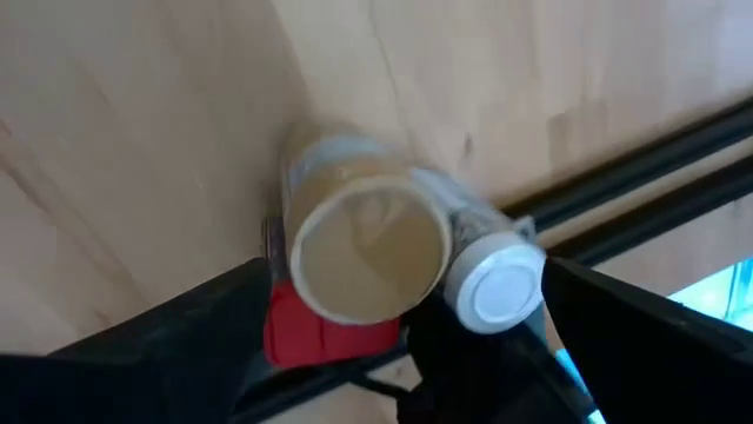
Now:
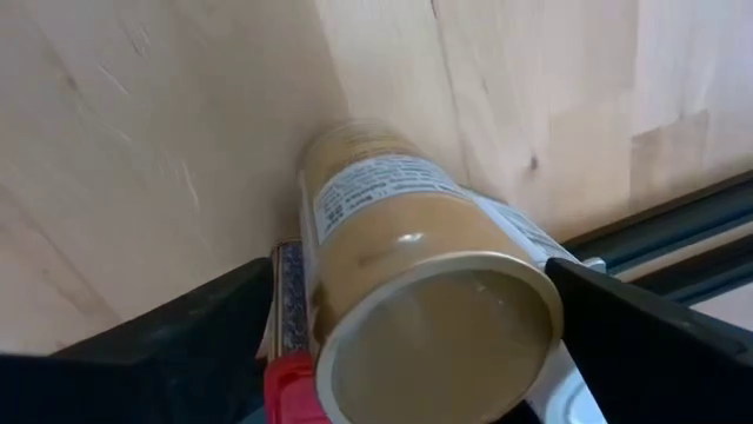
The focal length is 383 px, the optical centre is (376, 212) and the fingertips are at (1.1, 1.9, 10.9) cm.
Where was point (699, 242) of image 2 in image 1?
[606, 203]
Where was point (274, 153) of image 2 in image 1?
[258, 144]
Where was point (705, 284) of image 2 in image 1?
[614, 241]
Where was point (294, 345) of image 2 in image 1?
[280, 278]
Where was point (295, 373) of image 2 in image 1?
[282, 295]
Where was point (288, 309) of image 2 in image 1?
[276, 257]
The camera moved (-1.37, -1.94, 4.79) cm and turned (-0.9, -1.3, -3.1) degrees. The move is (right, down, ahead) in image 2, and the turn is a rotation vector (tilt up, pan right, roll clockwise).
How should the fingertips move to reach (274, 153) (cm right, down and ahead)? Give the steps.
In image 1: (258, 144)
Lens distortion: small
With the camera's turn undone = (258, 144) rotated by (0.9, 1.3, 3.1) degrees = (271, 132)
Parallax in y = 132 - 153 = -21 px
Pixels from centre = 132 - 212 = -80 px
Depth = (focal length × move down - pixels from centre × move ahead) / parallax = (383 × (-1.94) - (-80) × 4.79) / (-21) = (-743.02 - (-383.2)) / (-21) = -359.82 / (-21) = 17.1 cm
Right of the camera = (x - centre x) × depth / focal length = (274 - 376) × 17.1 / 383 = -4.6 cm
Down from the camera = (y - centre y) × depth / focal length = (153 - 212) × 17.1 / 383 = -2.6 cm
Offset = (right, down, depth) - fingertips = (-4.6, -2.6, 17.1) - (1.1, 1.9, 10.9) = (-5.7, -4.5, 6.2) cm
If I closed now, would that point be between the fingertips? no
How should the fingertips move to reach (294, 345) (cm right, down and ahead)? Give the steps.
In image 1: (280, 278)
Lens distortion: small
With the camera's turn undone = (280, 278) rotated by (0.9, 1.3, 3.1) degrees = (286, 266)
Parallax in y = 266 - 345 = -79 px
Pixels from centre = 266 - 212 = 54 px
Depth = (focal length × move down - pixels from centre × move ahead) / parallax = (383 × (-1.94) - 54 × 4.79) / (-79) = (-743.02 - 258.66) / (-79) = -1001.68 / (-79) = 12.7 cm
Right of the camera = (x - centre x) × depth / focal length = (294 - 376) × 12.7 / 383 = -2.7 cm
Down from the camera = (y - centre y) × depth / focal length = (345 - 212) × 12.7 / 383 = 4.4 cm
Offset = (right, down, depth) - fingertips = (-2.7, 4.4, 12.7) - (1.1, 1.9, 10.9) = (-3.8, 2.5, 1.8) cm
If I closed now, would that point be between the fingertips? no
